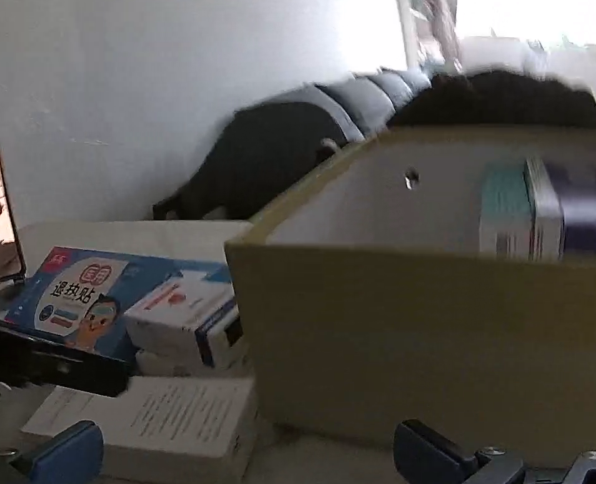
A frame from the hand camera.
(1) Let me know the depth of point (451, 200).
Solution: 0.451 metres.
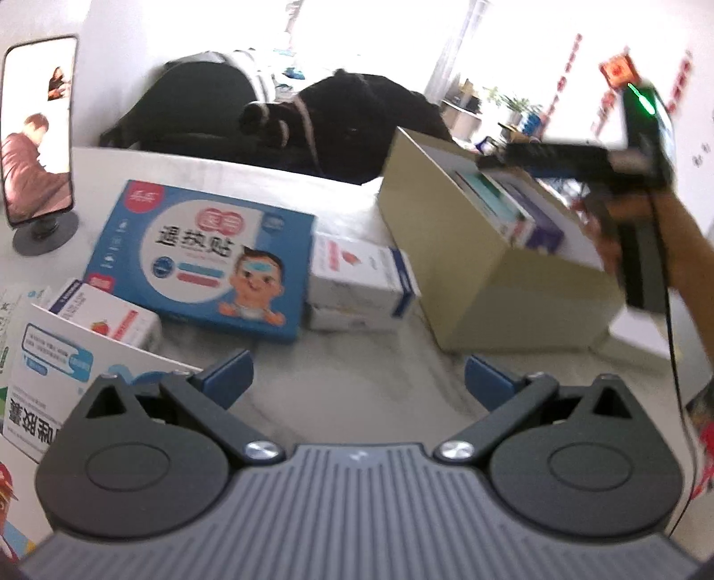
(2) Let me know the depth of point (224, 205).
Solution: 0.245 metres.
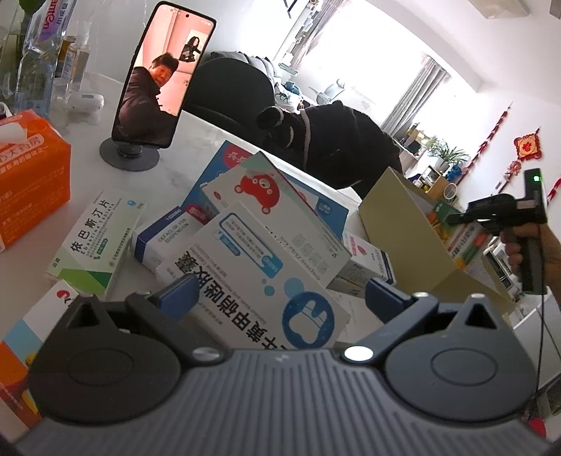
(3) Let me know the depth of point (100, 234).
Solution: 0.168 metres.
